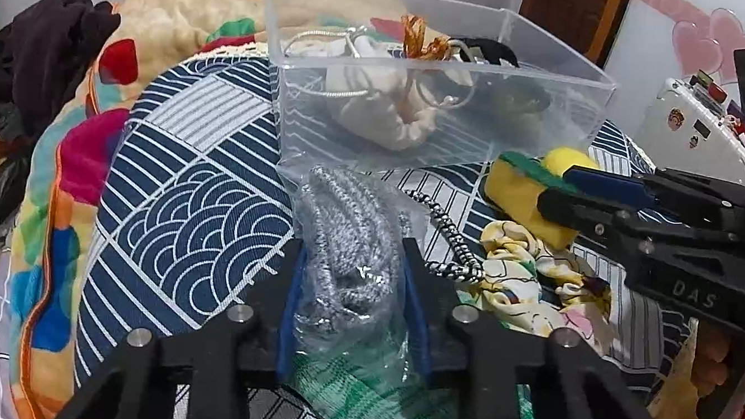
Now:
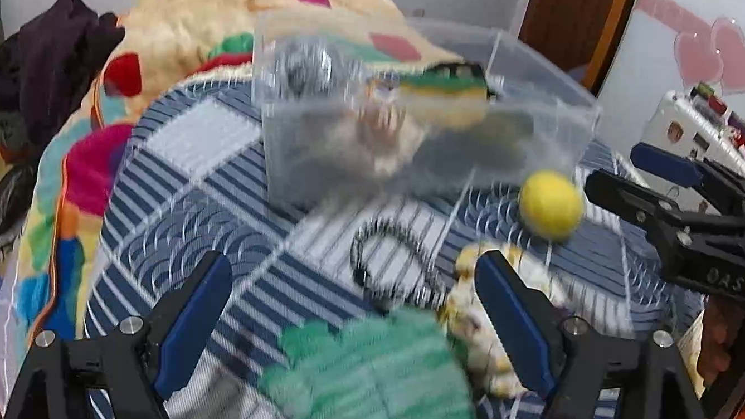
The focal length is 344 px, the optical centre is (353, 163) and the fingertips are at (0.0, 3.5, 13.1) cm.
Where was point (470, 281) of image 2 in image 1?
[500, 253]
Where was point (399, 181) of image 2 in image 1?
[419, 153]
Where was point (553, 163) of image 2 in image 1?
[568, 140]
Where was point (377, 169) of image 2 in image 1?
[398, 137]
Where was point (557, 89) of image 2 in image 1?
[570, 67]
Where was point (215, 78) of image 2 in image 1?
[217, 56]
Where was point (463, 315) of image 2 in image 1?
[500, 288]
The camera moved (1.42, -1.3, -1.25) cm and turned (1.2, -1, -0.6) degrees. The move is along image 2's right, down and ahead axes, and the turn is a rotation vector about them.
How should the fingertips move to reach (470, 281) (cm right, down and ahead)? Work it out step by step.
Match in image 1: (500, 253)
Lens distortion: too large to triangulate
Depth by eye ~ 16.1 cm
Right of the camera ~ 6.0 cm
Down from the camera ~ 6.0 cm
From the fingertips = (right, down, depth) - fingertips = (6.0, 6.0, 16.1) - (0.0, 3.5, 13.1) = (6.0, 2.5, 3.0) cm
If I closed now, would that point be between the fingertips? no
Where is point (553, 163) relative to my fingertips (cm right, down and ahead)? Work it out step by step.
Match in image 1: (568, 140)
Lens distortion: too large to triangulate
Depth by eye ~ 24.1 cm
Right of the camera ~ 15.9 cm
Down from the camera ~ 0.0 cm
From the fingertips = (right, down, depth) - fingertips = (15.9, 0.0, 24.1) - (0.0, 3.5, 13.1) = (15.9, -3.5, 11.0) cm
If I closed now, would that point be between the fingertips? no
